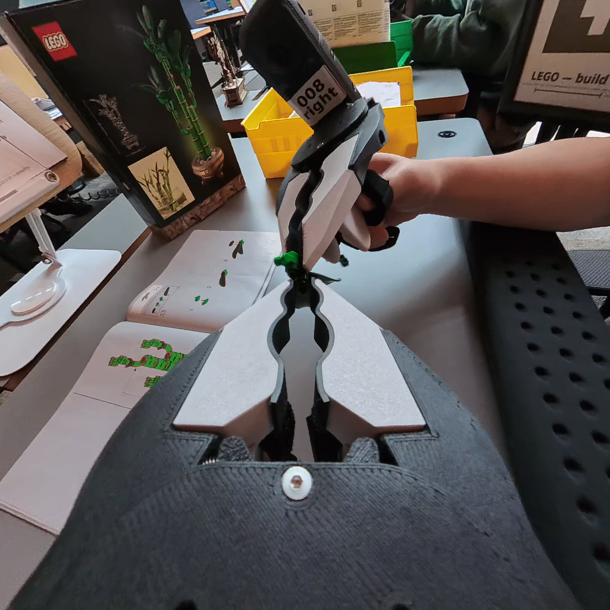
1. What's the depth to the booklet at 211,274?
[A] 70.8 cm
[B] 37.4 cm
B
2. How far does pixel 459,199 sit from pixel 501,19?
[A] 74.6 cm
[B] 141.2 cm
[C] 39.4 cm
A
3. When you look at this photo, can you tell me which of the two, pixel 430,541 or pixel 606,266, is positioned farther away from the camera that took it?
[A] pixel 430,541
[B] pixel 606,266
B
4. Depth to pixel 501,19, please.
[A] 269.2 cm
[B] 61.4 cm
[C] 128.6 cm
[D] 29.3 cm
B
